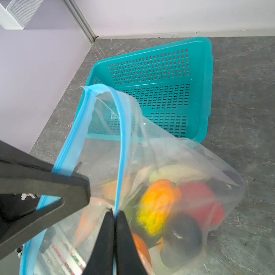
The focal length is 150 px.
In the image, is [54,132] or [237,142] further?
[54,132]

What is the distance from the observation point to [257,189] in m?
0.348

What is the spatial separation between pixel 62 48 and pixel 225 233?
0.841 metres

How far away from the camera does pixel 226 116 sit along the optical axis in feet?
1.355

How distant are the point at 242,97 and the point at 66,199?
0.458m

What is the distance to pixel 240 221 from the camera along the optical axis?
338mm

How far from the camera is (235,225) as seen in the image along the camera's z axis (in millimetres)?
337

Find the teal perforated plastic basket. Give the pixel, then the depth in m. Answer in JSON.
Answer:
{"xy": [153, 69], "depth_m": 0.478}

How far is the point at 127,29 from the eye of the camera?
65.8cm

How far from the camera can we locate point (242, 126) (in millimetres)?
394

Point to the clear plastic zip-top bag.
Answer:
(165, 152)

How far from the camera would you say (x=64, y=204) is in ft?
0.295

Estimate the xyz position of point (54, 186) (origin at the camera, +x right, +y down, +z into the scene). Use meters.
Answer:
(-0.048, 0.027, 0.084)

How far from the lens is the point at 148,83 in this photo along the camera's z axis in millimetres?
525

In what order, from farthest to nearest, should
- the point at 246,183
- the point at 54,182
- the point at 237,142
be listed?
the point at 237,142, the point at 246,183, the point at 54,182

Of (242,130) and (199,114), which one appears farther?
(242,130)

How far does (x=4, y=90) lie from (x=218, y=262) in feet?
2.640

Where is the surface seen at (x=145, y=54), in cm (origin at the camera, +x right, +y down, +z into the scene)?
(2.0, -22.3, 44.4)

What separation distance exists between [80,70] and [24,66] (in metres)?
0.239
